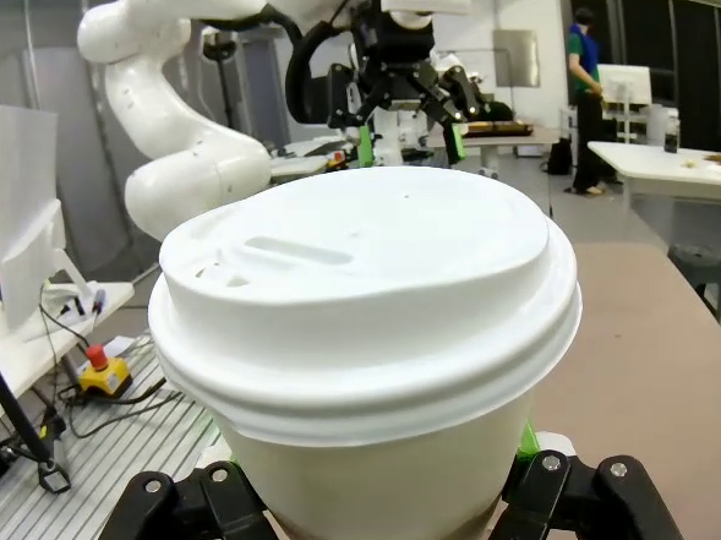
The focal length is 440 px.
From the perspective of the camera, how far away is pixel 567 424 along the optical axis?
385mm

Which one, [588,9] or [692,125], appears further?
[692,125]

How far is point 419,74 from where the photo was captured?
414 millimetres

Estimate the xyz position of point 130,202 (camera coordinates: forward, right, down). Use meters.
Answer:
(0.587, -0.335, -0.101)

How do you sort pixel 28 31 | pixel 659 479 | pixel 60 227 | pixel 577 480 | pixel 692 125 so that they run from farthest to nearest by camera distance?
pixel 692 125 → pixel 28 31 → pixel 60 227 → pixel 659 479 → pixel 577 480

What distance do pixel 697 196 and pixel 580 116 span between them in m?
2.882

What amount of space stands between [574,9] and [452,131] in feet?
19.922

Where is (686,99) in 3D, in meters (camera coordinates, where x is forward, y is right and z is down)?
(4.557, 4.383, -2.350)

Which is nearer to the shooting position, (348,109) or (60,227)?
(348,109)

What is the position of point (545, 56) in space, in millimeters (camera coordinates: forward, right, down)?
(5224, 2495, -2909)

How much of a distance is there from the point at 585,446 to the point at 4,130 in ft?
2.906

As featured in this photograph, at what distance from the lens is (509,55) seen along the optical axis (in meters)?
5.348

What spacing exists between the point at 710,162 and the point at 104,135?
4.110 meters

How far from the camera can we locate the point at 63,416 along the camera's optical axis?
2.293ft

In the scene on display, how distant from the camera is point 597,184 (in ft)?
12.626

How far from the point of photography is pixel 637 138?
4173mm

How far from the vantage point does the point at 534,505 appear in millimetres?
81

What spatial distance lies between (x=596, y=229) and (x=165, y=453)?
3.143 m

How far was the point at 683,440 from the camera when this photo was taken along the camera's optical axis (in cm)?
32.4

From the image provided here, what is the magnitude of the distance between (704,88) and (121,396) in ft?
22.476

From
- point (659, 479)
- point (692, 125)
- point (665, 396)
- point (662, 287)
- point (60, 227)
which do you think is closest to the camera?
point (659, 479)

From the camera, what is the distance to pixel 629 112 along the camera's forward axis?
13.518 ft

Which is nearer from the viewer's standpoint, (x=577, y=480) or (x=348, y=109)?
(x=577, y=480)
